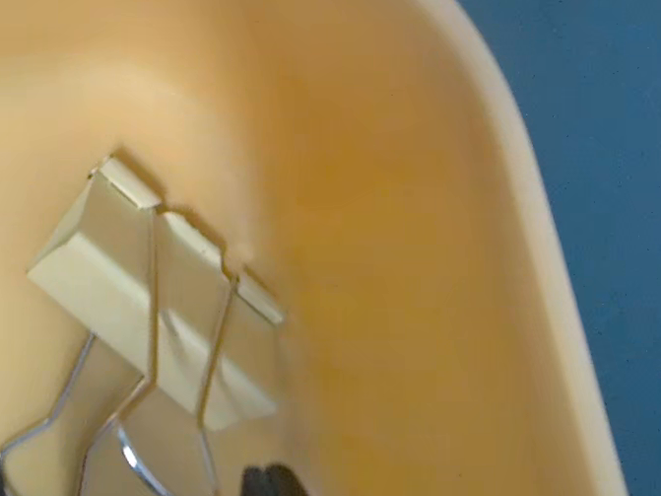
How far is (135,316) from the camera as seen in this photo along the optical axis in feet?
0.455

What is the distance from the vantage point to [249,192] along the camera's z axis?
158 mm

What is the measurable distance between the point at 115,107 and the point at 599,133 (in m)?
0.159

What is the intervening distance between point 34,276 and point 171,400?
40 mm

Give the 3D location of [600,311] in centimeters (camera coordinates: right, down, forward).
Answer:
(7.2, 1.4, 23.5)

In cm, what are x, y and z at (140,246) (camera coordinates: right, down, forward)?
(-4.0, 0.0, 14.0)

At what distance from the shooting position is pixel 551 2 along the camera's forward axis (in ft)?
0.747

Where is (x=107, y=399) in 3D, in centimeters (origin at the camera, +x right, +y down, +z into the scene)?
(-4.7, 3.0, 14.0)

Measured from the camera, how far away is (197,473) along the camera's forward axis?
154 mm

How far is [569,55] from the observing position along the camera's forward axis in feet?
0.759

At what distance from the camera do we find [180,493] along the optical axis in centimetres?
15.1

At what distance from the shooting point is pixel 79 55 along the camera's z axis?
0.125 meters

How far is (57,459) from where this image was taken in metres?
0.134

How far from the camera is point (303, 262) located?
0.163m
